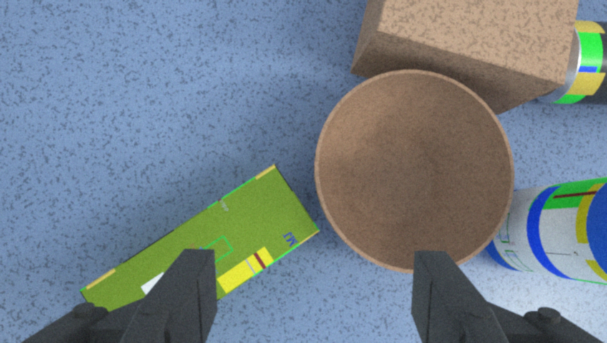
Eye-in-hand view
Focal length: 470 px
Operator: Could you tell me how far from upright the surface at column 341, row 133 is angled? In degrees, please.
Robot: 33
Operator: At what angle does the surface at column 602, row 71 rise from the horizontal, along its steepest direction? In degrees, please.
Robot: 31
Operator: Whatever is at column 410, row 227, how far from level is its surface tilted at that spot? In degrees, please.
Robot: 46
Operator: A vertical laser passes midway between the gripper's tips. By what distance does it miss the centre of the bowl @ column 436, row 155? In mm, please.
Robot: 85
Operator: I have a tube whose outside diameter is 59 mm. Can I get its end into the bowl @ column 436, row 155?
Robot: yep
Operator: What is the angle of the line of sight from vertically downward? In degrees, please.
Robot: 9
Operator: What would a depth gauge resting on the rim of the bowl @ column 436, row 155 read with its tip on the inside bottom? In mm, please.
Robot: 49
